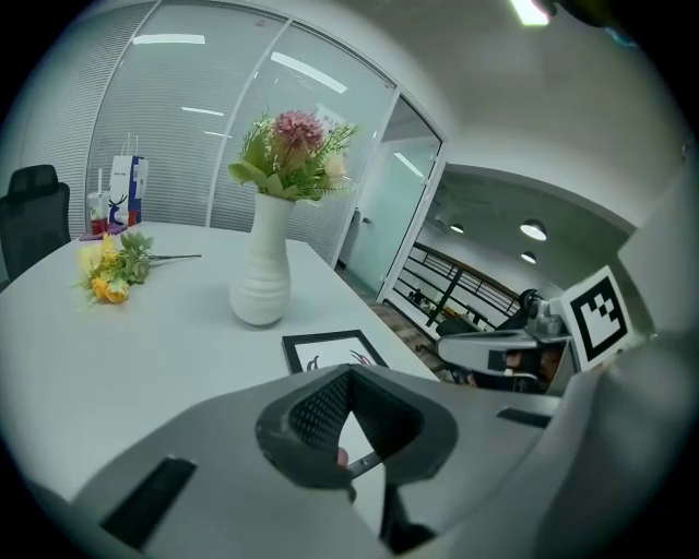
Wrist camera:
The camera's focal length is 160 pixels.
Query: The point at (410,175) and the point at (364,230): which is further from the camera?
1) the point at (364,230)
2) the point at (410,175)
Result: 1
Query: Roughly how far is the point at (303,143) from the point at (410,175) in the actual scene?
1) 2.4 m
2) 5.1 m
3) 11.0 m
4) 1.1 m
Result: 1
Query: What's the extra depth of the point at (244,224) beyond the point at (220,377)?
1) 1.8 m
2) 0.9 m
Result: 2
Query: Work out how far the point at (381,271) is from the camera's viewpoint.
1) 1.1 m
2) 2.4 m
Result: 2
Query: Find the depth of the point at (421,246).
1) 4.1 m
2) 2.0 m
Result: 2
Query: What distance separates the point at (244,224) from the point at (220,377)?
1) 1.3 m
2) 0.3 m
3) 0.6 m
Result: 1
